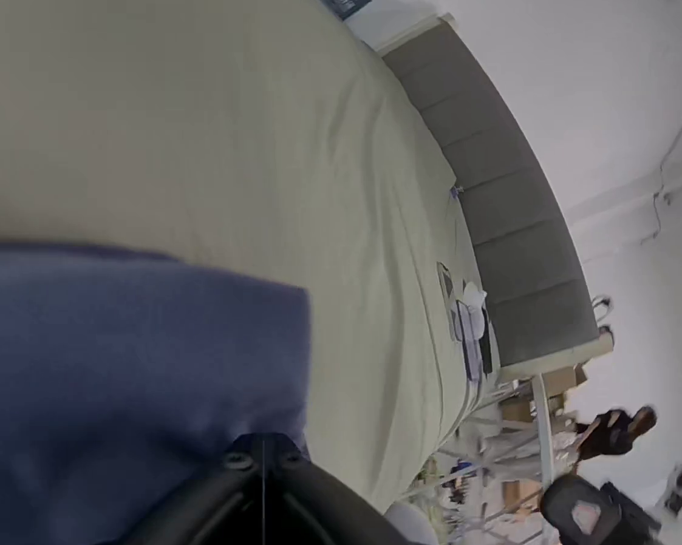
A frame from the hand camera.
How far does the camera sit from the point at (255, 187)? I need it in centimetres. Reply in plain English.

Approximately 26 cm.

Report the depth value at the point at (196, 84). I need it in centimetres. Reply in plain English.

It's about 24 cm away.

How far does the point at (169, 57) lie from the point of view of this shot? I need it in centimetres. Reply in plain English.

Close to 23 cm.

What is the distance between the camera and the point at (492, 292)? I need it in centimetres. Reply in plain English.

It's roughly 90 cm from the lens.

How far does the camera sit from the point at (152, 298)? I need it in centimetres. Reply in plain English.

Its depth is about 14 cm.

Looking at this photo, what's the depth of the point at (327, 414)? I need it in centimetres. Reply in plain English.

Estimated at 24 cm.

